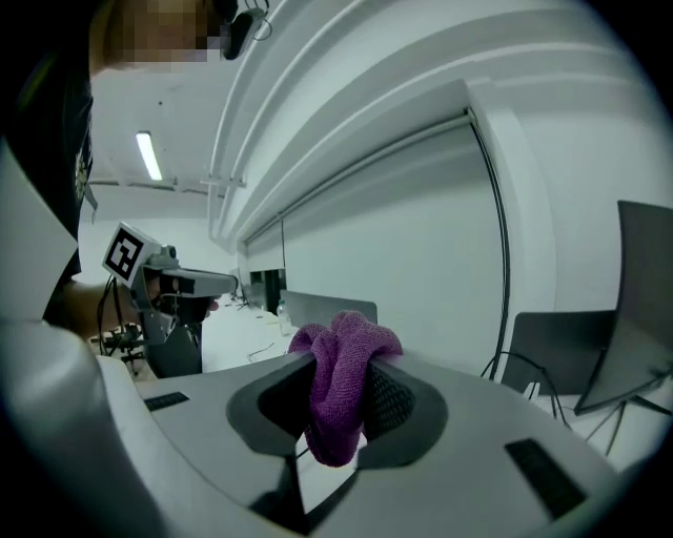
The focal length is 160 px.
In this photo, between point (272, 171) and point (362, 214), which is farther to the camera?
point (272, 171)

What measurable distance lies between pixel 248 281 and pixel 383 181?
290.7 centimetres

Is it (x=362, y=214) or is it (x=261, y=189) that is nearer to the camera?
(x=362, y=214)

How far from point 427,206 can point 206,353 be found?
4.294ft

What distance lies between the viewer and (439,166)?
57.4 cm

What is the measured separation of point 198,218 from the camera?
272.9cm

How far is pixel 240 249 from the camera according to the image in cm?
275.7

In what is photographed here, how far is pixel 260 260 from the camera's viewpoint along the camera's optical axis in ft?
7.408

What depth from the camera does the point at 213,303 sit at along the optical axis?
0.217 metres

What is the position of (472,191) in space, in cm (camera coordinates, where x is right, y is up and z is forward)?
(54.1, 31.4, 49.9)

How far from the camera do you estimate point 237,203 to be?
1863 millimetres

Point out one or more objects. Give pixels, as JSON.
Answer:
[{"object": "cloth", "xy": [339, 363]}]

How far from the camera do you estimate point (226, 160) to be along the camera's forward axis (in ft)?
7.162

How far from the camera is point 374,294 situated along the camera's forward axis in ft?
2.926

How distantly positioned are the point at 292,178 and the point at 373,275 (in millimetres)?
890

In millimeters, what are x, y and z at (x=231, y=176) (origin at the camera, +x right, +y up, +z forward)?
(-950, 816, 1124)

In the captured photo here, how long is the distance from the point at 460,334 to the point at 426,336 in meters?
0.161

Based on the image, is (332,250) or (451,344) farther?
(332,250)
